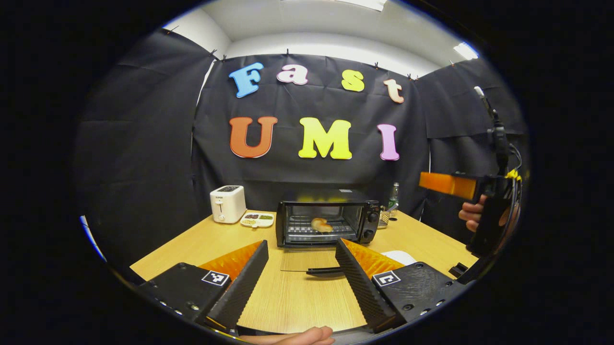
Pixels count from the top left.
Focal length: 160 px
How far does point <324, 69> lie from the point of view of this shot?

Estimated at 33.3 in.

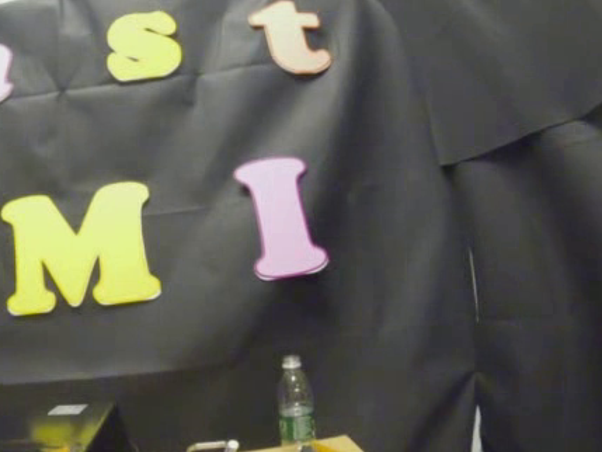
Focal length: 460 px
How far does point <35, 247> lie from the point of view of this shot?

Estimated at 36.0 in.

